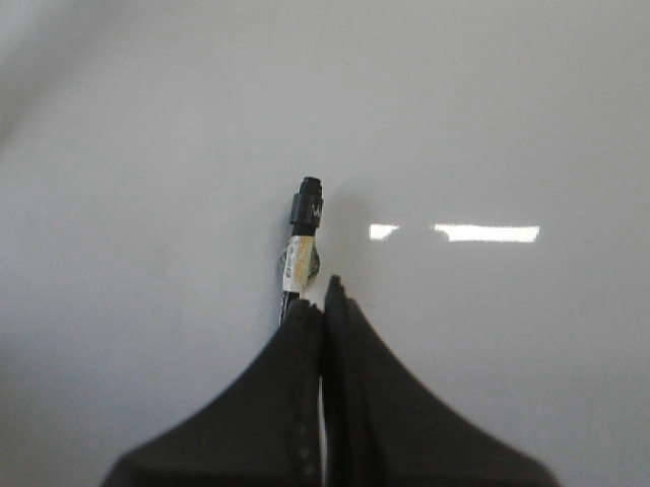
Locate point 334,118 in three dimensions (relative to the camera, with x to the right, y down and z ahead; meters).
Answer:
(0.007, -0.080, 0.387)

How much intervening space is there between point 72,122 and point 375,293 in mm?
271

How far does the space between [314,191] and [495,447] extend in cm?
29.2

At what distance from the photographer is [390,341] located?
360 mm

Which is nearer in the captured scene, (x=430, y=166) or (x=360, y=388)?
(x=360, y=388)

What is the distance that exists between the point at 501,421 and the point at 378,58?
0.927ft

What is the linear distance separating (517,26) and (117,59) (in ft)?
1.04

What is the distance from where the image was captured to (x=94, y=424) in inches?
14.18

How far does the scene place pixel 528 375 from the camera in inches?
13.86

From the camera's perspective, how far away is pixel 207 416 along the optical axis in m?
0.07

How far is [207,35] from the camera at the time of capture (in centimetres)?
40.0

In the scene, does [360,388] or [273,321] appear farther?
[273,321]

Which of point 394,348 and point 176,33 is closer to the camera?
point 394,348

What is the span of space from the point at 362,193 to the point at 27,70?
0.935ft

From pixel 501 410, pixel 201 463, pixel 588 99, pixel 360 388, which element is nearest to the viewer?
pixel 201 463

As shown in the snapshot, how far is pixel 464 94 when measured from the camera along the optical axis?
0.39 m

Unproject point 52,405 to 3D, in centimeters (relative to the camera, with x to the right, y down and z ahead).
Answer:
(-19.8, 13.3, 36.3)

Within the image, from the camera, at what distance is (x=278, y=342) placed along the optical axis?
10.0 cm

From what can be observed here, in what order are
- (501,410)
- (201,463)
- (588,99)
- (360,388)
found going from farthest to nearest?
1. (588,99)
2. (501,410)
3. (360,388)
4. (201,463)

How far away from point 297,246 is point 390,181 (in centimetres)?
8.9

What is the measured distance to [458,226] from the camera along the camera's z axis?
0.37 meters

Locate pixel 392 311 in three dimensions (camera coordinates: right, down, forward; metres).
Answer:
(0.049, 0.066, 0.363)

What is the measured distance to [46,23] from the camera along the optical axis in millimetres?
406
